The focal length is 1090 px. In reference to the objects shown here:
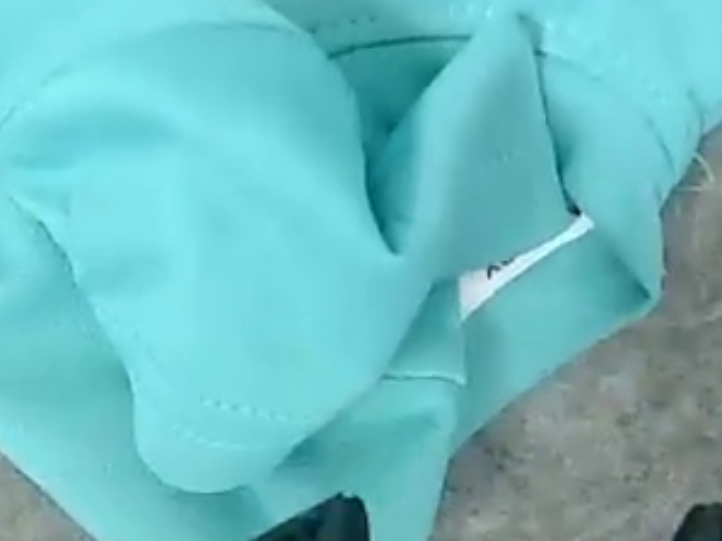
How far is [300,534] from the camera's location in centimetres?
12.3

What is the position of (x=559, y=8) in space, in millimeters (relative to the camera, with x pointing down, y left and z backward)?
(-43, -33, -184)

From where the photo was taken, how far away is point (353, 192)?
6.52 inches

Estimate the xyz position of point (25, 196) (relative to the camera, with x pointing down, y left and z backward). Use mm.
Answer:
(-12, 54, -180)

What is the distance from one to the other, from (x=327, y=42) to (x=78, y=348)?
6.8cm

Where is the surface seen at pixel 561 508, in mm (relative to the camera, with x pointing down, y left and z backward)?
(46, -39, -208)

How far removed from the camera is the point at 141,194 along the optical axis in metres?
0.166

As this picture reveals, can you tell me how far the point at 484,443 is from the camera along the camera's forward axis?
0.670 feet

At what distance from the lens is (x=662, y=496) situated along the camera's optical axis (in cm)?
20.8

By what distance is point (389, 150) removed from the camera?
17.7 cm

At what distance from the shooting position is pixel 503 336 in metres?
0.197

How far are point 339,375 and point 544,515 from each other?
0.064 m

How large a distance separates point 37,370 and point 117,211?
1.57 inches

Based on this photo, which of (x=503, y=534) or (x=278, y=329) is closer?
(x=278, y=329)

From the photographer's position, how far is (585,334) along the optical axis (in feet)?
0.651

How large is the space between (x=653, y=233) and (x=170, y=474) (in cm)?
9.4

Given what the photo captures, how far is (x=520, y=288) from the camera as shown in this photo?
0.195 metres

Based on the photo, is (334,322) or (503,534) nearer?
(334,322)

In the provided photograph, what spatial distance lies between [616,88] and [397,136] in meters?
0.040

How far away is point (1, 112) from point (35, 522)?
0.252 ft
